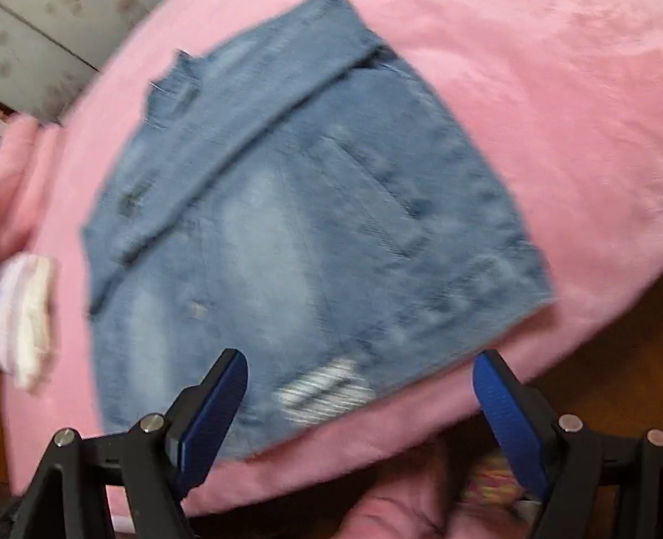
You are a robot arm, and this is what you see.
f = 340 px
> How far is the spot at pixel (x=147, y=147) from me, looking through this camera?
Its depth is about 47.0 cm.
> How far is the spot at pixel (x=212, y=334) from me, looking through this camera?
Its depth is about 29.6 cm.
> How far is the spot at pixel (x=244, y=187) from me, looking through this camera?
Its depth is about 32.2 cm.
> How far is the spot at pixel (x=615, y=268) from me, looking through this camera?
Its depth is about 16.3 cm.
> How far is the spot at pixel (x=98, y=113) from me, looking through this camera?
Its depth is about 80.3 cm.
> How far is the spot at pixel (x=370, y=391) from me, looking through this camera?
Its depth is about 21.9 cm.
